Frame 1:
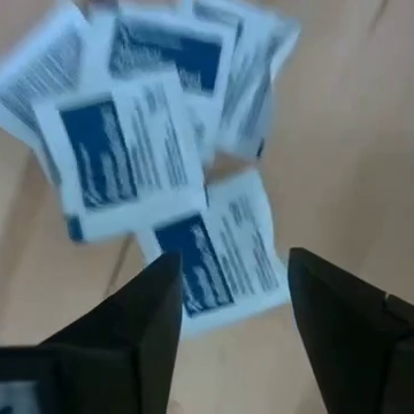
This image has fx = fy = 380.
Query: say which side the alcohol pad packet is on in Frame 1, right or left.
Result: left
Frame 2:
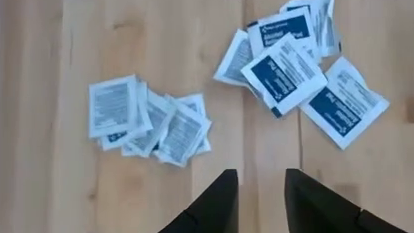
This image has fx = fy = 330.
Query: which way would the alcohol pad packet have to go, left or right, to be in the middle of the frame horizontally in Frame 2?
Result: left
